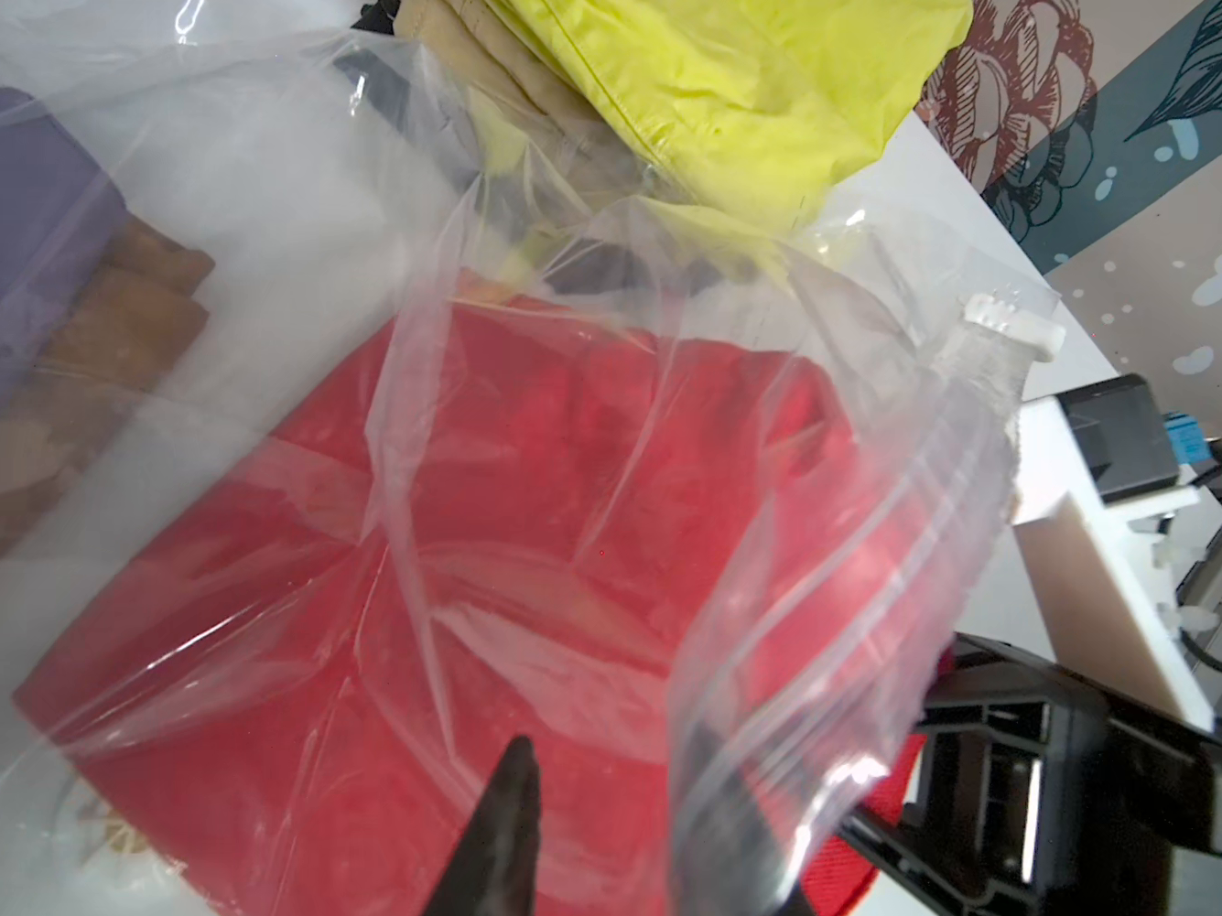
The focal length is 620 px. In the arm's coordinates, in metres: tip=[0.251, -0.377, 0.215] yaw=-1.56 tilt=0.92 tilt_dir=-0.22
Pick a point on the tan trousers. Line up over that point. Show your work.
Tan trousers: at (457, 34)
Where the gripper would land: (479, 718)
Offset right in the picture: about -0.043 m
Offset up in the picture: about 0.307 m
Picture right, in the arm's axes = (cos(yaw), sin(yaw)) = (cos(-1.56), sin(-1.56)) = (0.011, -1.000)
Picture up, in the arm's axes = (-sin(yaw), cos(yaw)) = (1.000, 0.011)
Move = offset right * picture right + offset up * picture up = -0.043 * (0.011, -1.000) + 0.307 * (1.000, 0.011) = (0.307, 0.046) m
Target = tip + move = (0.251, -0.377) + (0.307, 0.046) = (0.558, -0.331) m
Distance to move = sqrt(0.307^2 + 0.046^2) = 0.310 m
Lined up before the move (within 0.02 m)? 0.310 >= 0.02, so no
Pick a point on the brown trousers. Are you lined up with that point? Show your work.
Brown trousers: at (114, 318)
Where the gripper would land: (479, 718)
Offset right in the picture: about -0.169 m
Offset up in the picture: about 0.148 m
Picture right, in the arm's axes = (cos(yaw), sin(yaw)) = (cos(-1.56), sin(-1.56)) = (0.011, -1.000)
Picture up, in the arm's axes = (-sin(yaw), cos(yaw)) = (1.000, 0.011)
Move = offset right * picture right + offset up * picture up = -0.169 * (0.011, -1.000) + 0.148 * (1.000, 0.011) = (0.146, 0.171) m
Target = tip + move = (0.251, -0.377) + (0.146, 0.171) = (0.397, -0.206) m
Distance to move = sqrt(0.146^2 + 0.171^2) = 0.225 m
Lined up (within 0.02 m)? 0.225 >= 0.02, so no
